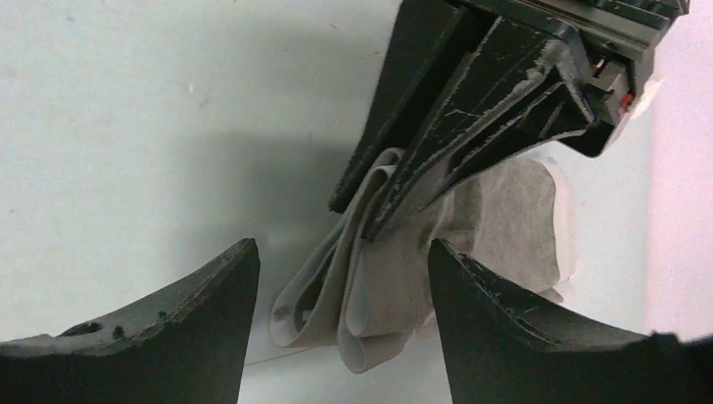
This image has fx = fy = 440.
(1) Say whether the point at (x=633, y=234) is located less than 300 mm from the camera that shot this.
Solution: no
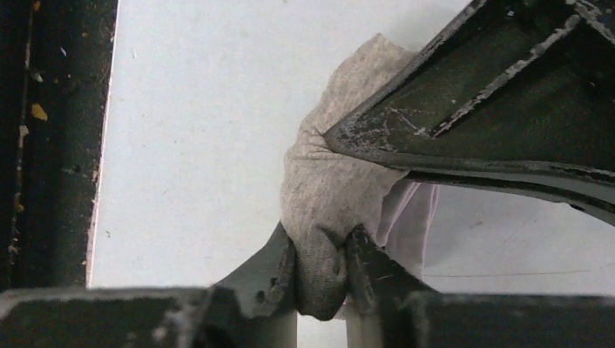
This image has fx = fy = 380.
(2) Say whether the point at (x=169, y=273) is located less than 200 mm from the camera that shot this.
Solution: yes
